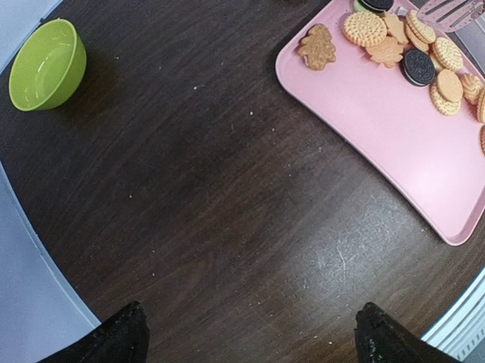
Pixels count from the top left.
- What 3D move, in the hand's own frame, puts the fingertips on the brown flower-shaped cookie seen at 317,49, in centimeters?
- Right 6.6 centimeters; up 12.3 centimeters; forward 20.2 centimeters.
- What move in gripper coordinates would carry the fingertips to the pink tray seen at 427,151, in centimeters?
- Right 19.6 centimeters; up 2.8 centimeters; forward 17.2 centimeters.
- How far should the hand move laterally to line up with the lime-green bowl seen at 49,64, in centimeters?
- Left 25.9 centimeters.
